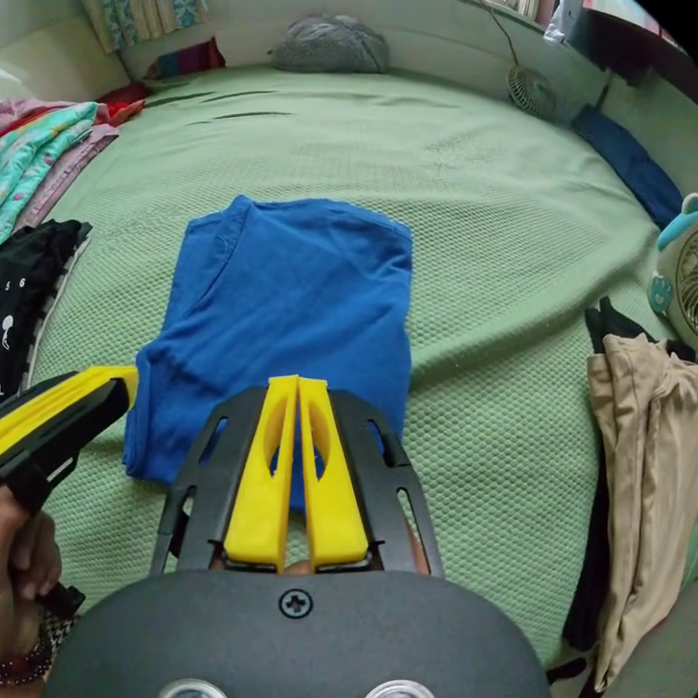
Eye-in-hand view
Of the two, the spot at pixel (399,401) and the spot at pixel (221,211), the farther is the spot at pixel (221,211).
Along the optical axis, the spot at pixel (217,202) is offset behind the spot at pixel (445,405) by 8.7 cm.
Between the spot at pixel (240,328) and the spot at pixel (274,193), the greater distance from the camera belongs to the spot at pixel (274,193).
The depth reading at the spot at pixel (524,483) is 20.9 cm.
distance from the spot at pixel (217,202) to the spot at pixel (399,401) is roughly 33.0 cm
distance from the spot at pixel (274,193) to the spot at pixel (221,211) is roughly 7.2 cm
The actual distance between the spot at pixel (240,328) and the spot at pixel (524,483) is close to 28.7 cm.
